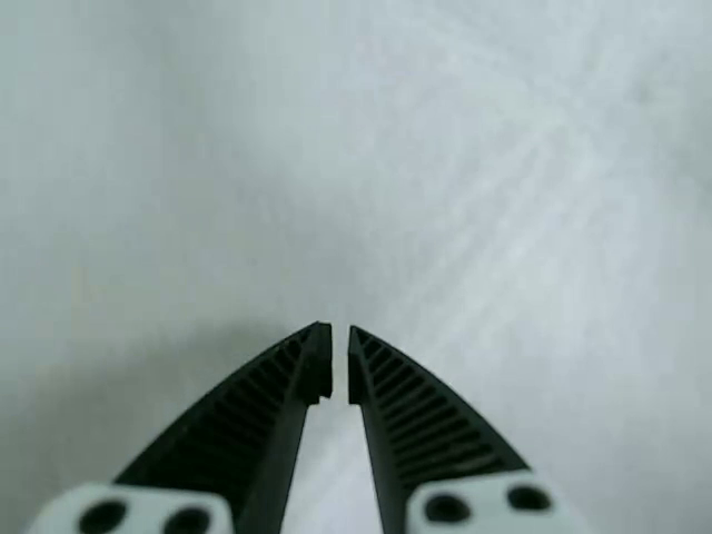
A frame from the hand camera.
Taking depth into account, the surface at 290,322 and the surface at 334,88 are 73 mm apart.
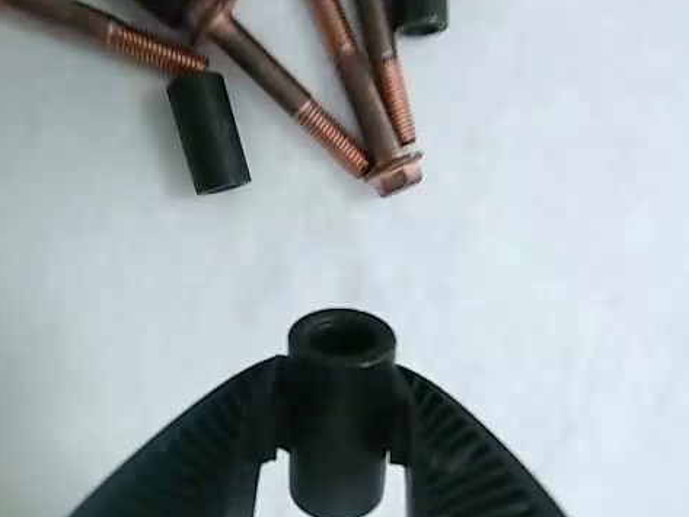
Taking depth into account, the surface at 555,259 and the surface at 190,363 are 133 mm apart.
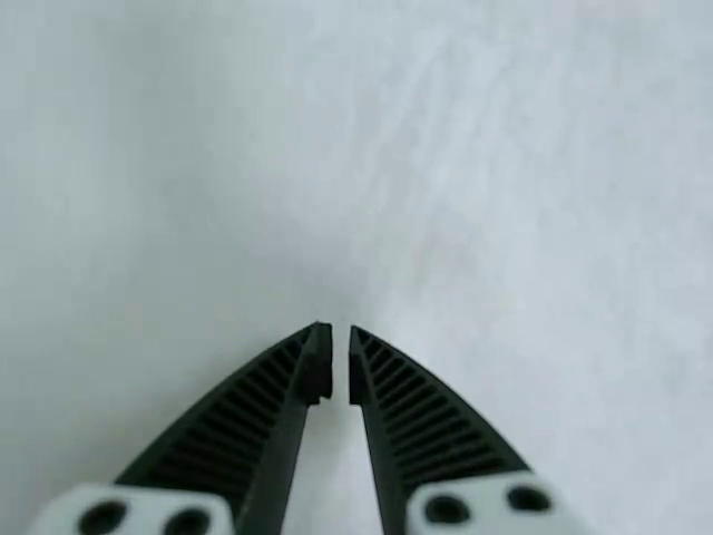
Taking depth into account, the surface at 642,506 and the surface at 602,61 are 123 mm apart.
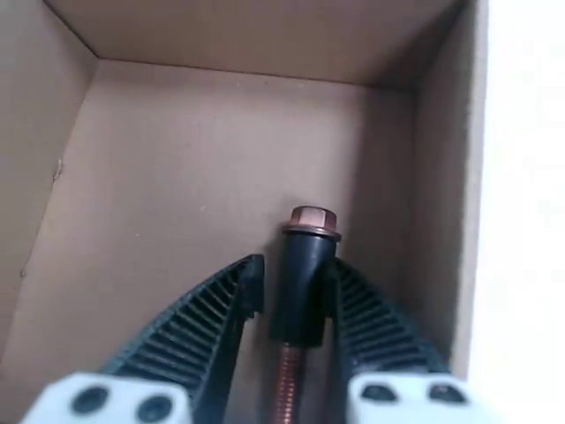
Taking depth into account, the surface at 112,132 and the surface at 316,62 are 91 mm apart.
